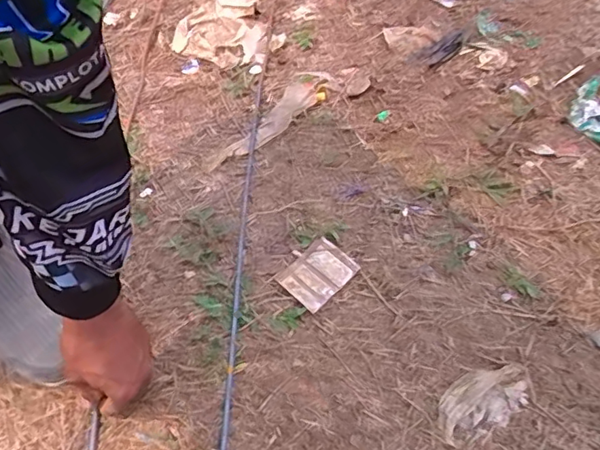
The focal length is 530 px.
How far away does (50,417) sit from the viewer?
526 mm

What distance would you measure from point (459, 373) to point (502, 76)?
480 mm

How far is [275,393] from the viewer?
532 millimetres

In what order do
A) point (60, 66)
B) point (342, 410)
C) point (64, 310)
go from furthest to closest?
point (342, 410) > point (64, 310) > point (60, 66)

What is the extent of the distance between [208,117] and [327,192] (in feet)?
0.730

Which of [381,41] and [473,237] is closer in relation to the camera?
[473,237]

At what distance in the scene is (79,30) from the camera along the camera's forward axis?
0.244 m

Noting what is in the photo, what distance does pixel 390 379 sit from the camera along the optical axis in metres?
0.545

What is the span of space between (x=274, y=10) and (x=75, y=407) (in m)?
0.699

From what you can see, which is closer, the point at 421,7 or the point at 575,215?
the point at 575,215

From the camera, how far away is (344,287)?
2.010 feet

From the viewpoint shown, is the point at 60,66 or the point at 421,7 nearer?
the point at 60,66

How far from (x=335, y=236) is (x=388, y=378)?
7.09 inches

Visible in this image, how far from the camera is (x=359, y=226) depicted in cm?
65.8

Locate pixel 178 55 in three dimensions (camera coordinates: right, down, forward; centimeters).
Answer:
(-19.7, -27.5, 85.3)

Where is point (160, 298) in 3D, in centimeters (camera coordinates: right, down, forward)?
(-16.2, 8.6, 61.2)

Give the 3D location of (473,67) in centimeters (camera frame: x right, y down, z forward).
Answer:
(26.9, -24.4, 83.9)

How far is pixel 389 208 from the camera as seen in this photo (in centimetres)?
66.9

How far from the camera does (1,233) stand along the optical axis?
571 millimetres

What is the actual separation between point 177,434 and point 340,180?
1.189 feet

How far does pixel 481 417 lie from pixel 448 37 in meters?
0.603

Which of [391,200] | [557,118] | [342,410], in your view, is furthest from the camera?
[557,118]

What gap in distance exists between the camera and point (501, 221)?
2.171 ft
